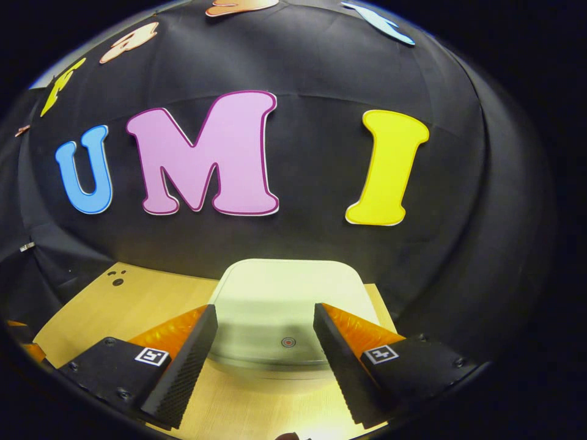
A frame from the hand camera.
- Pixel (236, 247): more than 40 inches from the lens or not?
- no
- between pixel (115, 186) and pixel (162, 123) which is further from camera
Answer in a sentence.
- Looking at pixel (115, 186) and pixel (162, 123), the one further back is pixel (115, 186).
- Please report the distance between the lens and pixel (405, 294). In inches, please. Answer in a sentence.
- The z-distance from the camera to pixel (405, 294) is 23.8 inches.
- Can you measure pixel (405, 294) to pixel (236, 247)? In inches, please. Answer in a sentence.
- The real-world distance between pixel (405, 294) and pixel (236, 247) is approximately 24.8 inches.
